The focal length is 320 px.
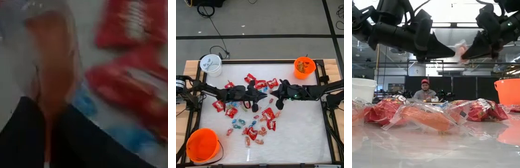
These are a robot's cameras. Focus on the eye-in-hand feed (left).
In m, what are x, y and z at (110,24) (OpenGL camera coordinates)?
(0.026, 0.061, -0.340)

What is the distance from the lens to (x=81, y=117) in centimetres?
9.1

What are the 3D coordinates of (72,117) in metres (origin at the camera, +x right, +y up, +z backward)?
(-0.004, -0.009, -0.090)

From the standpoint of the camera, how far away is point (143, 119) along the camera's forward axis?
0.277 metres

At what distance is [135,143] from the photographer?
25.4 centimetres

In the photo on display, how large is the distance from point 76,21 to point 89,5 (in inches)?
1.26

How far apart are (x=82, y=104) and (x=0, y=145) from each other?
0.658 ft

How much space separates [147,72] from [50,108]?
0.709ft

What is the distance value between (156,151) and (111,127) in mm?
36

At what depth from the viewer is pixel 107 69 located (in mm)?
306

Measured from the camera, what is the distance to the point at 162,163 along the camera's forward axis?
0.262 meters

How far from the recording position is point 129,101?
0.282m

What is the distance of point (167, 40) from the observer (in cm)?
34.2

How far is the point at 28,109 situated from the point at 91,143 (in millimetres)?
26

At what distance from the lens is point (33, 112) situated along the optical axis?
0.302 ft

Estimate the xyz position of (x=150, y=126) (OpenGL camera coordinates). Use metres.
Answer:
(0.050, -0.033, -0.271)

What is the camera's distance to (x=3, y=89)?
0.291 m
